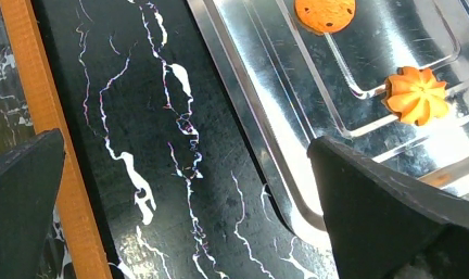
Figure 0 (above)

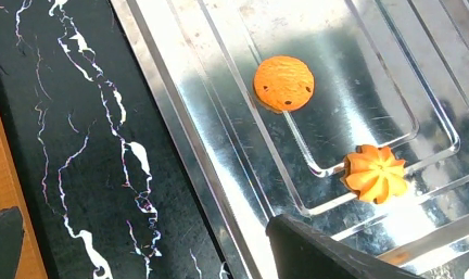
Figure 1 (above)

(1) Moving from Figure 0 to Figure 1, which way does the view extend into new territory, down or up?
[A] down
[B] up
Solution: B
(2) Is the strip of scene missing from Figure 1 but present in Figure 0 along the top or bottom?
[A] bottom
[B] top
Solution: A
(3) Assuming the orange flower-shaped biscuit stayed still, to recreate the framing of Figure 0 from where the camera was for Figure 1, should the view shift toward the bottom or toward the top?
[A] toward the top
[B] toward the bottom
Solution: B
